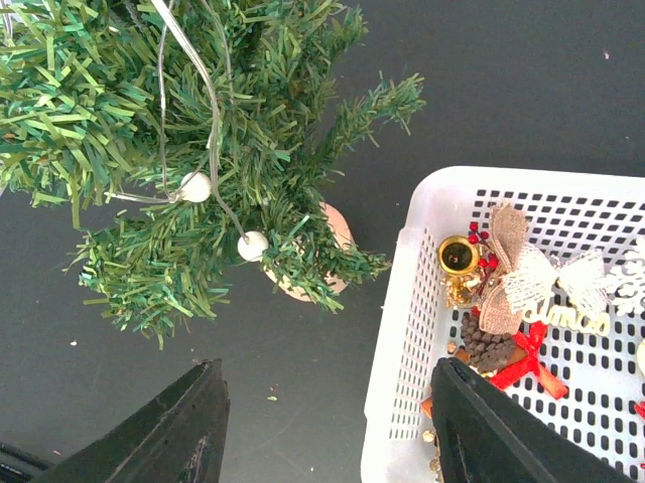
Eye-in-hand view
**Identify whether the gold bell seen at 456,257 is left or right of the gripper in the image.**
Right

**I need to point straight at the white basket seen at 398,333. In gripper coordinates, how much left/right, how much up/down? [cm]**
5.2 cm to the right, then 11.1 cm down

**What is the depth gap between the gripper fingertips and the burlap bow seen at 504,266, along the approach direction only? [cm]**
About 21.0 cm

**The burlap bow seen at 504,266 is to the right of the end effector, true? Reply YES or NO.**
YES

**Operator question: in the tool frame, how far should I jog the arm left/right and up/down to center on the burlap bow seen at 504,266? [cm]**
14.4 cm to the right, then 8.5 cm down

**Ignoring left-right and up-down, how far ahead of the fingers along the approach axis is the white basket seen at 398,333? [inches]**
About 6.1 in

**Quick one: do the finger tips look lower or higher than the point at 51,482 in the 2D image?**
Higher

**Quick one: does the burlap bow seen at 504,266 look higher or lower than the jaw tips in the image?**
Higher

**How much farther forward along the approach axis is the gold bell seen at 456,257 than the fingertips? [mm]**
About 252 mm

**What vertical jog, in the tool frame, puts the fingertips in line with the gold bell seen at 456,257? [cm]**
9.9 cm down

